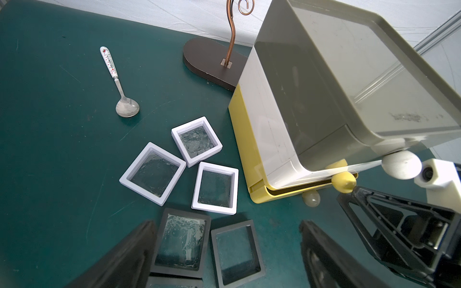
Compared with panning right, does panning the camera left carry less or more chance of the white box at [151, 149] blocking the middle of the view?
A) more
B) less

A) more

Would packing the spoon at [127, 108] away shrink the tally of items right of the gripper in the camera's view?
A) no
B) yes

A) no

